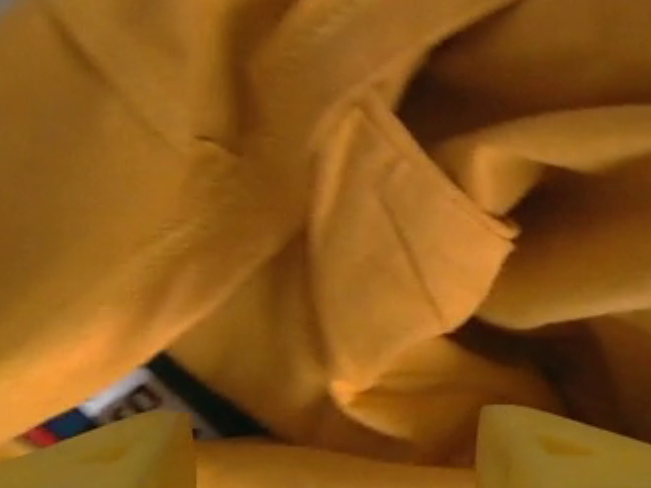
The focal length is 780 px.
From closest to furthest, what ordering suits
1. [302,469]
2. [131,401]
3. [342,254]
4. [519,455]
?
[519,455] < [342,254] < [302,469] < [131,401]

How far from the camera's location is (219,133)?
0.16 metres

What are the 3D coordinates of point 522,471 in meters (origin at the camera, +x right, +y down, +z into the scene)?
(0.019, 0.022, 0.077)

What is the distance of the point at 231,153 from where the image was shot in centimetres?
15.7

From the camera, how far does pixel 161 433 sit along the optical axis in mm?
85

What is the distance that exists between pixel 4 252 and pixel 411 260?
0.256 ft

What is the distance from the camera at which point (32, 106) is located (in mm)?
155

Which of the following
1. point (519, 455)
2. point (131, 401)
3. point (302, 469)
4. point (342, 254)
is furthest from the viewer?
point (131, 401)

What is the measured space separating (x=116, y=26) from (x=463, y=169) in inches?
3.00

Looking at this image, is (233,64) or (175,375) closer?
(233,64)

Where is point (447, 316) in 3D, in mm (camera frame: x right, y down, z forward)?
(23, 13, 146)

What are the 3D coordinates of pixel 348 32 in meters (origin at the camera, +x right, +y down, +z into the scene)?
(0.004, -0.040, 0.142)

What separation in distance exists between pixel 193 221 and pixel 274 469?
0.06 meters

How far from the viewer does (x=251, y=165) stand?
0.16 m

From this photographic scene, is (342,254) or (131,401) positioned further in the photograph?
(131,401)

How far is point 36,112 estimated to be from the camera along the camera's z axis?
0.507 feet

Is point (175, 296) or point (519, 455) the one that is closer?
point (519, 455)

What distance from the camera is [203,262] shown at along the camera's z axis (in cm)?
15.9

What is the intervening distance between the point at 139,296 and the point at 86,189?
24mm

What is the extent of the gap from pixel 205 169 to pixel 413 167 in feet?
0.14

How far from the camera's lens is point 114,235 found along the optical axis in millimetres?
154

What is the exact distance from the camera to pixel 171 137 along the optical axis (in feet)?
0.51
